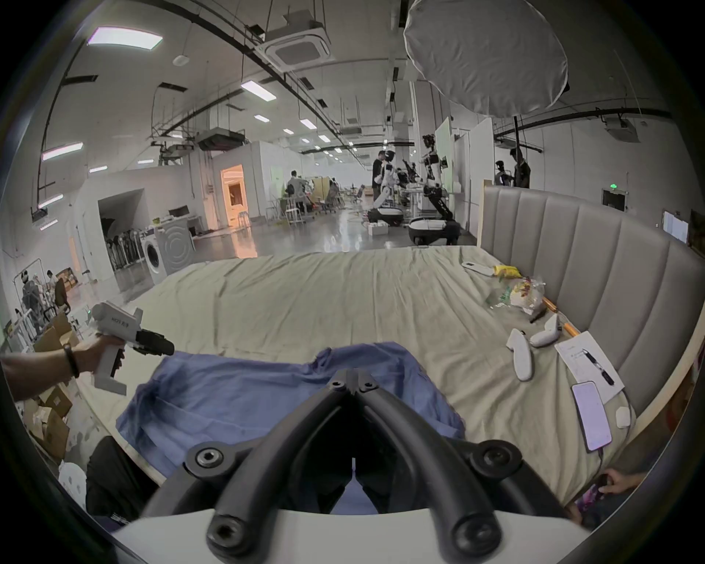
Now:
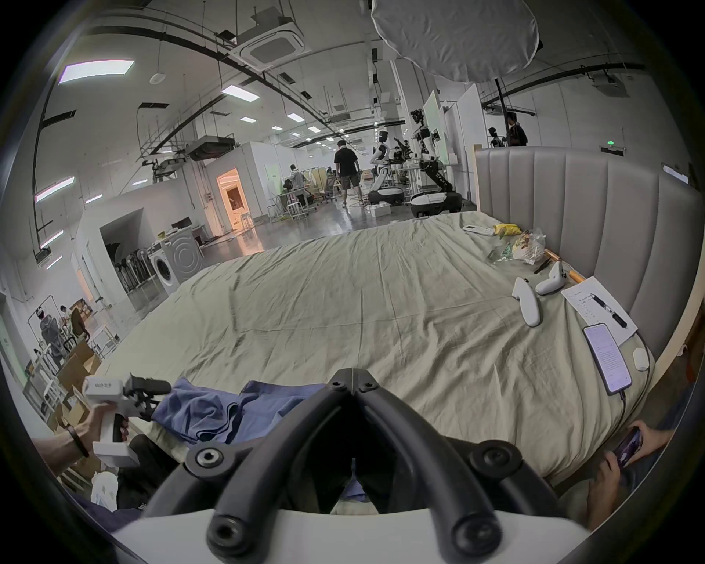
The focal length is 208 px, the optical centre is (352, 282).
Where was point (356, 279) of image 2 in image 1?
[348, 307]
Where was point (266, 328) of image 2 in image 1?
[248, 348]
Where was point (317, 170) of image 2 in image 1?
[321, 179]
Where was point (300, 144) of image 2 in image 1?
[308, 151]
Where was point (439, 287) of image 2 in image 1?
[433, 329]
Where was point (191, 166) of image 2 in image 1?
[197, 155]
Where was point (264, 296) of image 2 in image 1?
[250, 309]
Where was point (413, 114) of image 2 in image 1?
[425, 138]
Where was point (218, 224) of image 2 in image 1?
[215, 218]
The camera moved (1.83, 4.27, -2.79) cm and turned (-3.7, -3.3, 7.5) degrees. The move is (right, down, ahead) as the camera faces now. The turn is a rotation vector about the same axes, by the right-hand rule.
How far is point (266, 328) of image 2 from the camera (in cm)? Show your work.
In image 1: (248, 348)
Lens distortion: too large to triangulate
Estimated depth ≈ 51.0 cm
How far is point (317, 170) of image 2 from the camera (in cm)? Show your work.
In image 1: (321, 179)
Lens distortion: too large to triangulate
Estimated depth ≈ 630.3 cm
